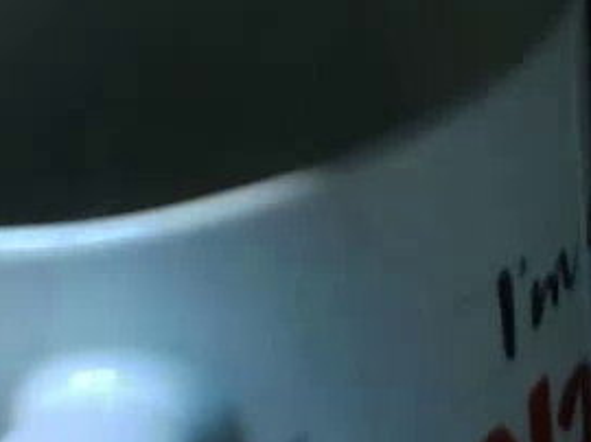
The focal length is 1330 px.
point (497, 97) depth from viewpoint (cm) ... 11
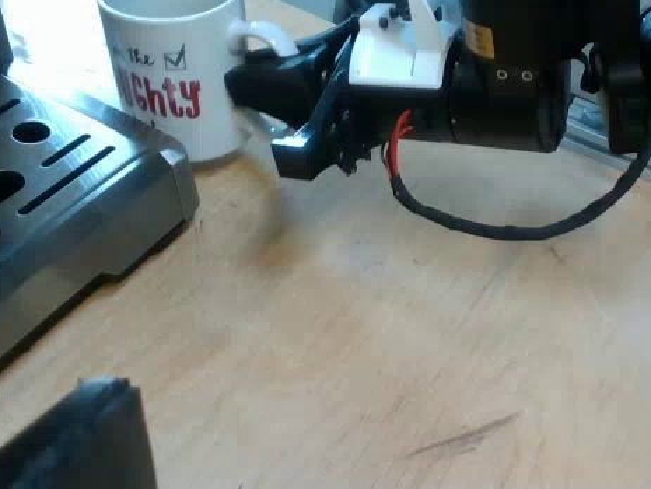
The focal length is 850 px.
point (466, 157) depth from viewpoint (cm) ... 59
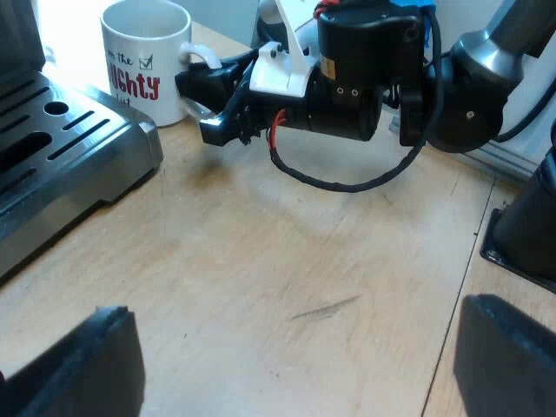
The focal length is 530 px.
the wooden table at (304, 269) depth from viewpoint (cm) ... 45
